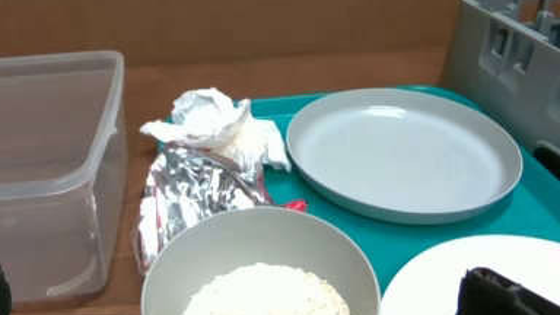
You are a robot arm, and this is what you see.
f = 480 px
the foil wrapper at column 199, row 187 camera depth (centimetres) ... 32.4
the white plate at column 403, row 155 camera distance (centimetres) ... 41.4
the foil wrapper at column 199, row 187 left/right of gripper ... left
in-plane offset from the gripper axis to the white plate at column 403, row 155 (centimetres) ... 14.6 to the right, 13.9 down
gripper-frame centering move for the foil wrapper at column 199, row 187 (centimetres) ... 2.5 to the left, 11.3 down
